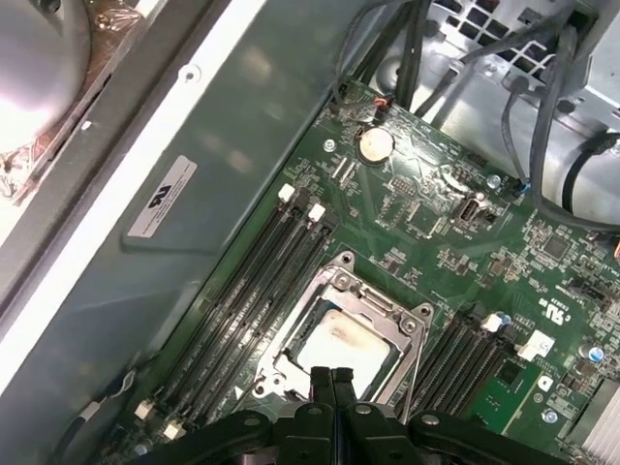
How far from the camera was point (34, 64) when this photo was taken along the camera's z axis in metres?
0.233

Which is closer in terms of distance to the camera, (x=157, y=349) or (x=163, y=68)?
(x=163, y=68)

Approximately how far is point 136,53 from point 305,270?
0.161 m

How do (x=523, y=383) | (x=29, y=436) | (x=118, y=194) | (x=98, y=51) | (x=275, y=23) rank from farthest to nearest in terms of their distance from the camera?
1. (x=98, y=51)
2. (x=523, y=383)
3. (x=29, y=436)
4. (x=275, y=23)
5. (x=118, y=194)

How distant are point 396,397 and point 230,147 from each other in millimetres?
169

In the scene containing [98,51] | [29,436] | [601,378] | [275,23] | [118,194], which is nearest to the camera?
[118,194]

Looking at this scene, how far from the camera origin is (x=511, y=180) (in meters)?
0.228

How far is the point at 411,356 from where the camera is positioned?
223mm

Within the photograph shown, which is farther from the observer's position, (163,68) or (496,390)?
(496,390)

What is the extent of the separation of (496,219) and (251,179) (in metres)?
0.146

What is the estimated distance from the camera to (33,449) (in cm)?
15.7

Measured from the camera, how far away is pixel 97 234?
0.085m

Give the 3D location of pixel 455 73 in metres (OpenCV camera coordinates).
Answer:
(0.096, -0.106, 0.247)

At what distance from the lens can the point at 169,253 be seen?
6.18 inches

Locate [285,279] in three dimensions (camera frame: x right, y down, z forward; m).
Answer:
(-0.013, 0.025, 0.230)

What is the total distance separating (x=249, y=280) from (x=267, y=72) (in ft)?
0.415

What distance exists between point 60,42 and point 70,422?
0.224 metres

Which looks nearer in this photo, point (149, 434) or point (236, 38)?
point (236, 38)

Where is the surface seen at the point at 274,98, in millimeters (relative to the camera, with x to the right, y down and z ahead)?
(-14, -58, 161)

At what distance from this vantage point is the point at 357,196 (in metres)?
0.232

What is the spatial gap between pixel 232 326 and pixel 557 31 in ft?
0.744

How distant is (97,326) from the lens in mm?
139

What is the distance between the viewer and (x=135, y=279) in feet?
0.470
